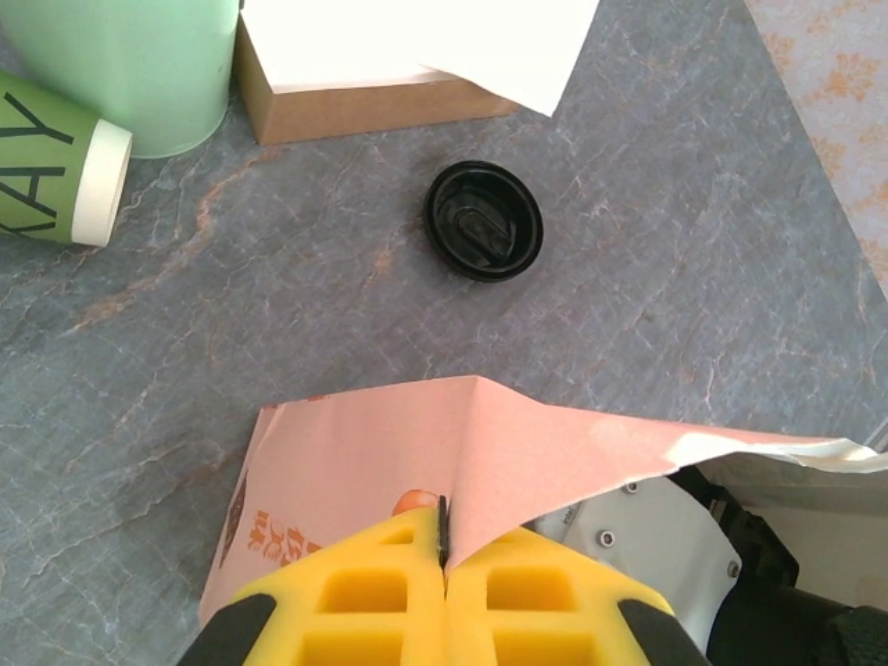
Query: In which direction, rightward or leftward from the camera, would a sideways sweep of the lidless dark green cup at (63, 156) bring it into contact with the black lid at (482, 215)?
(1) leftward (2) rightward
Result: 2
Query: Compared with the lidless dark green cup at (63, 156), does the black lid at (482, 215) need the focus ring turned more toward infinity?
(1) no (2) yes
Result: 2
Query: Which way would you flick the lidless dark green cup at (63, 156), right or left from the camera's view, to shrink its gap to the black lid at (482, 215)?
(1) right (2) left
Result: 1
